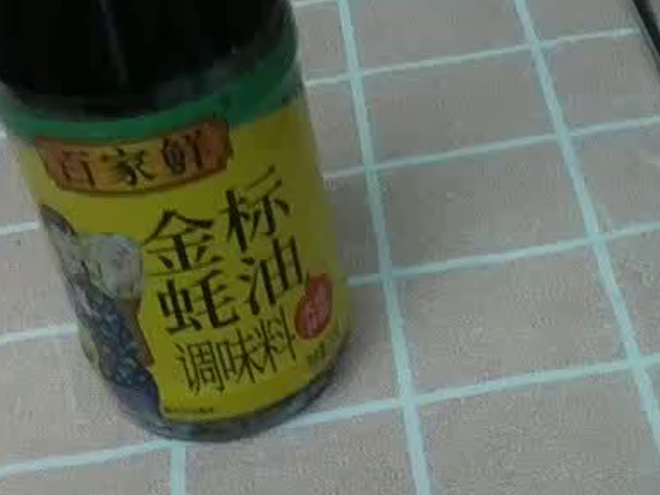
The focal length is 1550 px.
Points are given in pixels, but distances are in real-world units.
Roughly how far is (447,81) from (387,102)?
18 millimetres

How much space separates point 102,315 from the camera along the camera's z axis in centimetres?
31.4

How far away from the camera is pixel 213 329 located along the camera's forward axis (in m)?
0.31

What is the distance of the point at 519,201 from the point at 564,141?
2.5 centimetres

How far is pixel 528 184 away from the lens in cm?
38.5

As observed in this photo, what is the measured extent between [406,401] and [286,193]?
6.0 cm

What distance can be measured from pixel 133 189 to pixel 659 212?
143mm

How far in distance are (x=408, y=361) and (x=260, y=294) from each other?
0.158 feet

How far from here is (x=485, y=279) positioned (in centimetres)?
36.1

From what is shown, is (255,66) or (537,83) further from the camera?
(537,83)

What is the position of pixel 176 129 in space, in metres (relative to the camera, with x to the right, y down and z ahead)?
(-0.027, -0.021, 0.280)

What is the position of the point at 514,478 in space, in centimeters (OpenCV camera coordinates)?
(3.8, 4.7, 31.5)

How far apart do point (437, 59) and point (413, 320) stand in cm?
10.3

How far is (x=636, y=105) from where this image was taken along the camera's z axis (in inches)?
15.83

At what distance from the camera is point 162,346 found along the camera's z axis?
12.39 inches

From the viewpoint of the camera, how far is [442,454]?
12.70 inches

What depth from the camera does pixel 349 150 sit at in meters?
0.41

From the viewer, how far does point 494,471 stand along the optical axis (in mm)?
317

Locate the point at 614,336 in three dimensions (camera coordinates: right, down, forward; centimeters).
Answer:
(6.3, 2.0, 34.1)
